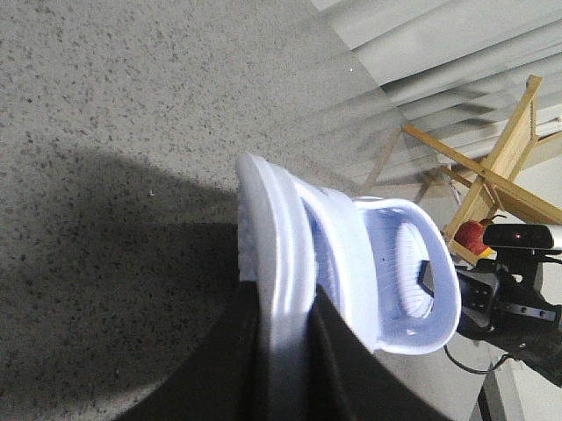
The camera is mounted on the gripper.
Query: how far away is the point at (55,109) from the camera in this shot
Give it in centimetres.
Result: 19.2 centimetres.
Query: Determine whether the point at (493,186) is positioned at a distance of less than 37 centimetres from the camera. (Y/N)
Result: N.
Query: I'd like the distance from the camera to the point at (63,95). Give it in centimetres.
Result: 19.7 centimetres.
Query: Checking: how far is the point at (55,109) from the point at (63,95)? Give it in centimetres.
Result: 0.9 centimetres.
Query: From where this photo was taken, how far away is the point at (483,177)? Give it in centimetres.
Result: 86.6 centimetres.
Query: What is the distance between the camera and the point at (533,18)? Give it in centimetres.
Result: 73.7 centimetres.
